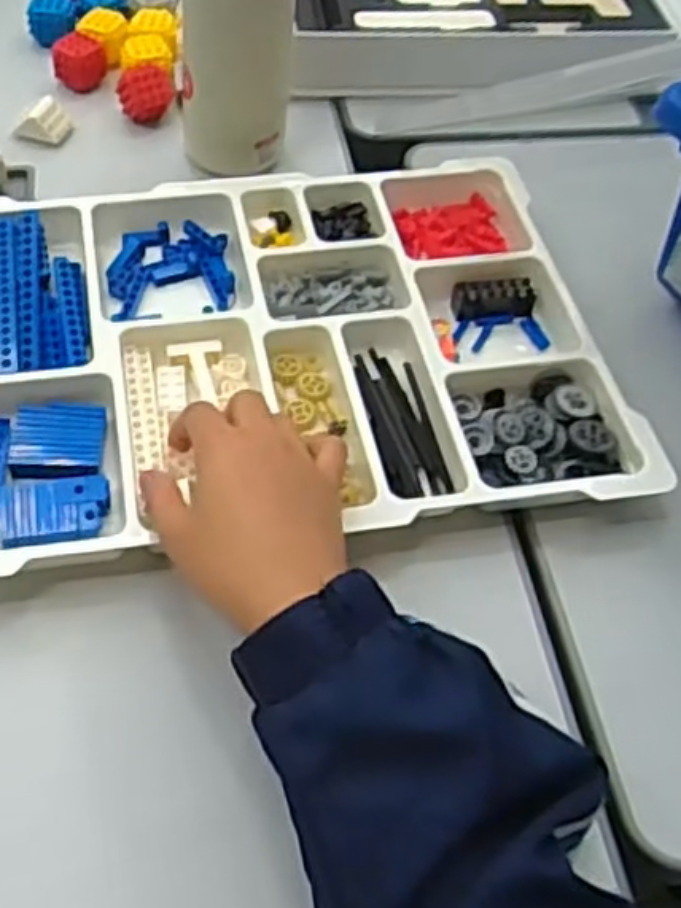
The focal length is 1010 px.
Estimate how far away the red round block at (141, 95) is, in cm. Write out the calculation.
Edge pixels: (145, 63), (145, 127)
Actual size ~ 4.7 cm
Size in the image = 127 - 63 = 64 px
Depth = focal length * actual size / size in the image = 1010 * 4.7 / 64 = 74.2 cm
